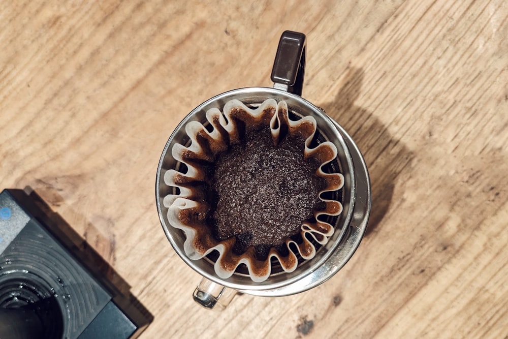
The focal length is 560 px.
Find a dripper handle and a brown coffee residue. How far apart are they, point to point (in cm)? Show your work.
Dripper handle: at (290, 62), depth ~ 32.0 cm
Brown coffee residue: at (264, 190), depth ~ 34.9 cm
Offset across the image ~ 7.5 cm
Depth offset = 34.9 - 32.0 = 2.9 cm
Straight-line distance = sqrt(offset across the image**2 + depth offset**2) = sqrt(7.5**2 + 2.9**2) = 8.0 cm
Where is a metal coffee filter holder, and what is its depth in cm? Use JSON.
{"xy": [349, 197], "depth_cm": 32.2}
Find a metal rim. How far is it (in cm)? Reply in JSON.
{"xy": [317, 264], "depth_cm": 30.9}
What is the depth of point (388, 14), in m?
0.40
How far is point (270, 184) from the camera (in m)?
0.35
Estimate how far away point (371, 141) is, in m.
0.40
